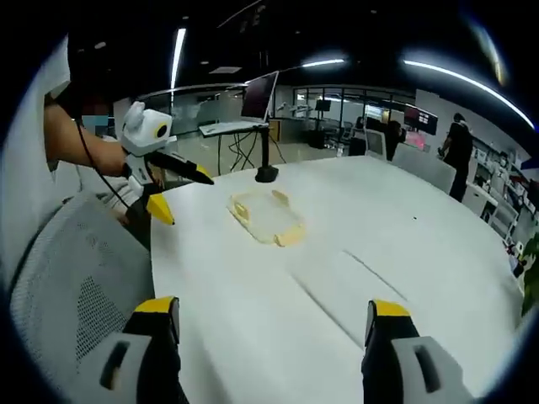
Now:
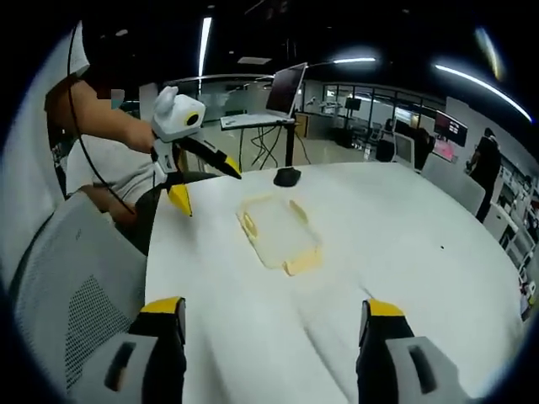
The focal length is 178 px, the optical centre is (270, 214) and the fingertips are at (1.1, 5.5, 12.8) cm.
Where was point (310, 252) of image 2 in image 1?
[296, 228]
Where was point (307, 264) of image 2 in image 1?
[295, 237]
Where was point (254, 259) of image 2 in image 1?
[248, 237]
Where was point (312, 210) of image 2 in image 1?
[292, 198]
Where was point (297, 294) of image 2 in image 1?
[289, 260]
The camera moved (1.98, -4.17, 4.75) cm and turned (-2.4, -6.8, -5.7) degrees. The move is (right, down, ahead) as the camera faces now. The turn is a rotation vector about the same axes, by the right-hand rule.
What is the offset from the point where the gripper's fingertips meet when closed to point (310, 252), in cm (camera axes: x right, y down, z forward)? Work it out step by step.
Match in image 1: (296, 228)
Lens distortion: small
Corrected for the turn = (296, 228) rotated by (2.4, 6.8, 5.7) degrees = (317, 224)
Disparity in y = 224 - 252 = -28 px
Pixels from centre = 224 - 214 = 10 px
Depth = (focal length * move down - pixels from centre * move ahead) / disparity = (178 * (-4.17) - 10 * 4.75) / (-28) = (-742.26 - 47.5) / (-28) = -789.76 / (-28) = 28.2 cm
Right of the camera ≈ 6.5 cm
Down from the camera ≈ 6.3 cm
Offset = (right, down, depth) - fingertips = (6.5, 6.3, 28.2) - (1.1, 5.5, 12.8) = (5.4, 0.8, 15.4) cm
Would closing now pinch that exact spot? no
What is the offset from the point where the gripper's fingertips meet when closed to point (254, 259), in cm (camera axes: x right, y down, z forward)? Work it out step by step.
Match in image 1: (248, 237)
Lens distortion: small
Corrected for the turn = (248, 237) rotated by (2.4, 6.8, 5.7) degrees = (267, 228)
Disparity in y = 228 - 259 = -31 px
Pixels from centre = 228 - 214 = 14 px
Depth = (focal length * move down - pixels from centre * move ahead) / disparity = (178 * (-4.17) - 14 * 4.75) / (-31) = (-742.26 - 66.5) / (-31) = -808.76 / (-31) = 26.1 cm
Right of the camera ≈ -2.4 cm
Down from the camera ≈ 6.9 cm
Offset = (right, down, depth) - fingertips = (-2.4, 6.9, 26.1) - (1.1, 5.5, 12.8) = (-3.5, 1.4, 13.3) cm
Would closing now pinch that exact spot? no
